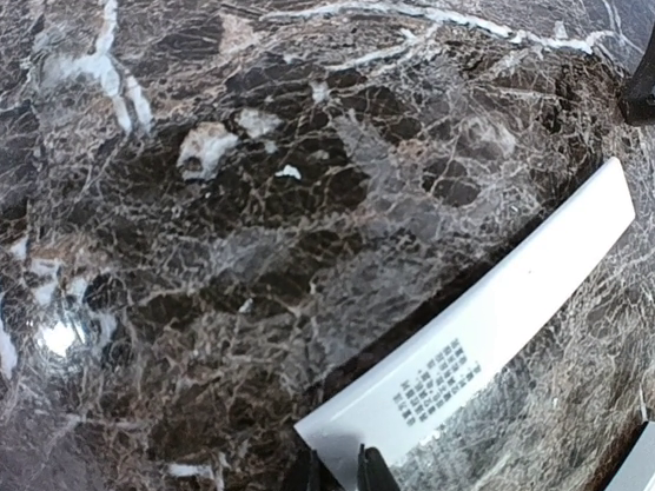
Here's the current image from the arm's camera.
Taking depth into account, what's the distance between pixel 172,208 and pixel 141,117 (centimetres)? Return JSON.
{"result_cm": 2.6}
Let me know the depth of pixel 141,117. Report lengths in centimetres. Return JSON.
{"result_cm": 9.4}
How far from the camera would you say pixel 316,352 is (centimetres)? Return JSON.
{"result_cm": 10.0}
